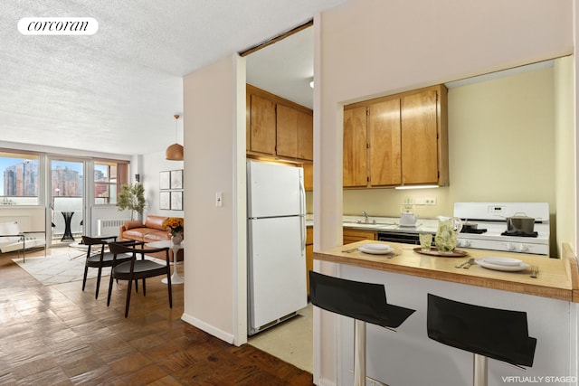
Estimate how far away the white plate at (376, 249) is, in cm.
173.6
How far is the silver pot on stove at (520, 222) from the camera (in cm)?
276.5
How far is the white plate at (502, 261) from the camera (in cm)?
138.1
